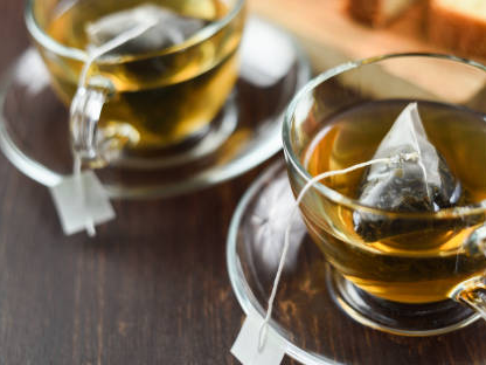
Query: Compare the bread slice at (473,0) with the glass teacup at (425,241): which one is closer to the camera?
Result: the glass teacup
Query: Compare point (9,25) with the amber tea liquid at (423,233): which one is closer to the camera?
Result: the amber tea liquid at (423,233)
Query: Compare point (443,7) with the tea bag leaves inside bag at (404,179): which one is closer to the camera?
Result: the tea bag leaves inside bag at (404,179)
Query: Straight-line distance, the glass teacup at (425,241) to the tea bag leaves inside bag at (404,179)?
Result: 2.6 cm
Query: Is point (477,140) more distant from the camera than 30 cm?
Result: yes
